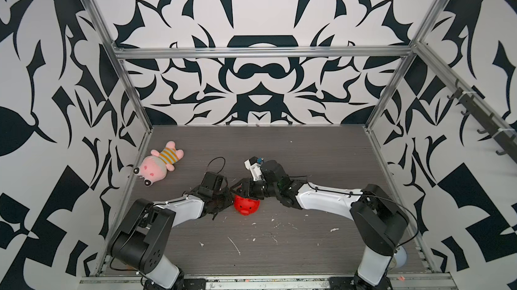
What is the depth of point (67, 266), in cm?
71.9
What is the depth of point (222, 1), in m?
0.814
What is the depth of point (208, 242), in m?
0.857
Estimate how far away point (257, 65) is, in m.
1.012
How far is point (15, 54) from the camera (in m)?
0.561
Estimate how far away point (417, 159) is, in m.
0.930
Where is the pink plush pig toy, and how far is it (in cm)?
(155, 167), 97.7 cm
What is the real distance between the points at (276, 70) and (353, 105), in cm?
45.8
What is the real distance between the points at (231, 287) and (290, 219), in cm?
31.6
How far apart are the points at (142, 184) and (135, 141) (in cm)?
27.4
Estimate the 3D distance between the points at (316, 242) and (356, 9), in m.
0.857
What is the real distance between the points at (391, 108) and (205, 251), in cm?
103.6
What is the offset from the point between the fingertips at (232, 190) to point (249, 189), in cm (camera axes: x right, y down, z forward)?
6.1, -1.8, -9.0
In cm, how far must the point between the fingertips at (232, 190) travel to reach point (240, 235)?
17.8
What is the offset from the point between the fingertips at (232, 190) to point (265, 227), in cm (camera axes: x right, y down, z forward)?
12.4, 14.8, 4.2
